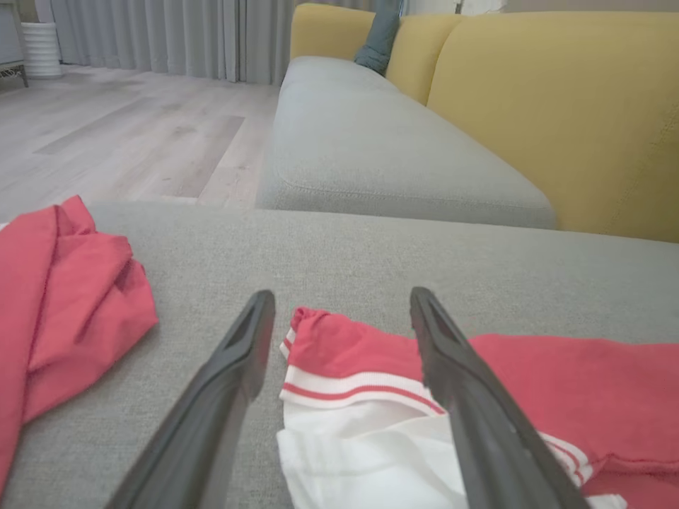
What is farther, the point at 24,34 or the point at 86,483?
the point at 24,34

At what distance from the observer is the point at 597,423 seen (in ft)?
0.589

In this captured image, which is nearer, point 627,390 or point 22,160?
point 627,390

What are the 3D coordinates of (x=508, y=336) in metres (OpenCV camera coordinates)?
(0.116, 0.056, 0.232)

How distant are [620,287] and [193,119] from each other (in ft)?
7.368

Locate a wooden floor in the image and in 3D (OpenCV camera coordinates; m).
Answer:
(65, 134), at (-1.287, -0.565, 1.605)

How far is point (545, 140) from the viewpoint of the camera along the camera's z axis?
763 millimetres

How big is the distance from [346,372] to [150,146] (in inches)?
68.54

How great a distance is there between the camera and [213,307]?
24.9 cm

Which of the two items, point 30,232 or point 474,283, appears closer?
point 30,232

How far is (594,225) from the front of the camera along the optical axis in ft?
2.094

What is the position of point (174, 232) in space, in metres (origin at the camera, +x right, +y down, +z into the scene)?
(-0.161, -0.022, 0.338)

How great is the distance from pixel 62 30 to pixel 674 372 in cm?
442.5

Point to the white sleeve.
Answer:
[354, 439]

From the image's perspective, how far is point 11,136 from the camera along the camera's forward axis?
1503 millimetres

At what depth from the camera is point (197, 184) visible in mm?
1319

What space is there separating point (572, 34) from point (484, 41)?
15.50 inches

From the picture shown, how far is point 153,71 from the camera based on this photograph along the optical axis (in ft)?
10.806

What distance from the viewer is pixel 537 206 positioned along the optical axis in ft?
2.148
